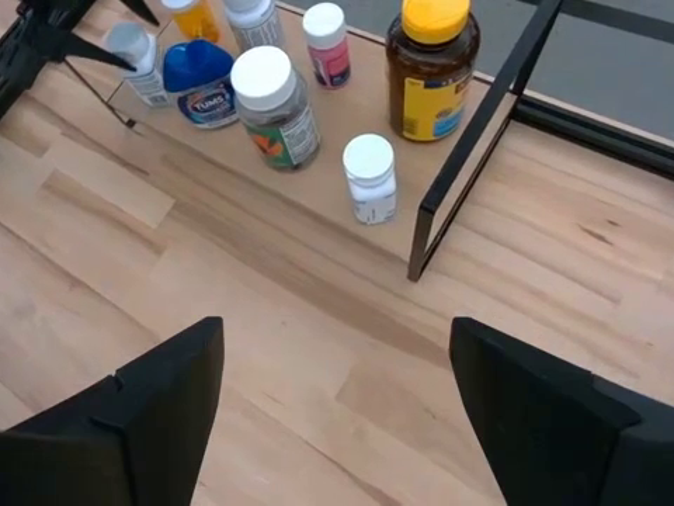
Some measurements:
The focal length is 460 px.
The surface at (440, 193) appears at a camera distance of 28.0 cm.
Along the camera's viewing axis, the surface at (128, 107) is 51.2 cm out.
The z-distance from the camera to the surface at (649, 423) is 6.3 cm.
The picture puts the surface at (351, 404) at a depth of 42.8 cm.
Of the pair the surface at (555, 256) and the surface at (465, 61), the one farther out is the surface at (555, 256).
